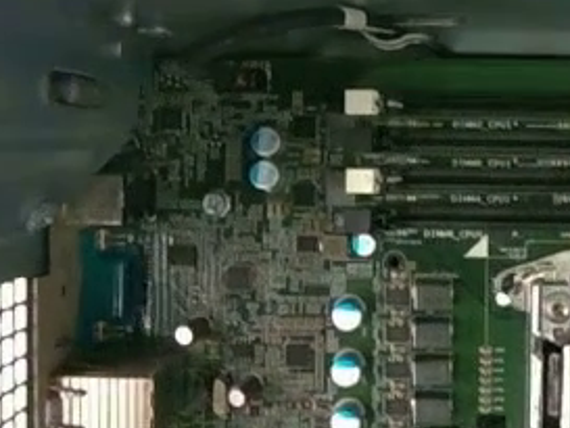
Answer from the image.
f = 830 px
### Does pixel [55, 197] appear deeper in the image than pixel [172, 259]? (Y/N)
N

### Quick one: depth of pixel [391, 330]? Roughly is fine.
9 in

### Depth to pixel [184, 149], please. Roughly is fine.
9 in

### Give me the direct distance from pixel [184, 149] to pixel [393, 113]. Roughly is fine.
2 in

### What is the distance between the camera and pixel [487, 161]? Roughly is fine.
9 in

### Would you say pixel [393, 113] sits under 20 in away from the camera? (Y/N)
Y

### Measure how far pixel [391, 330] and pixel [552, 145] are from each other. Roughly is fine.
3 in

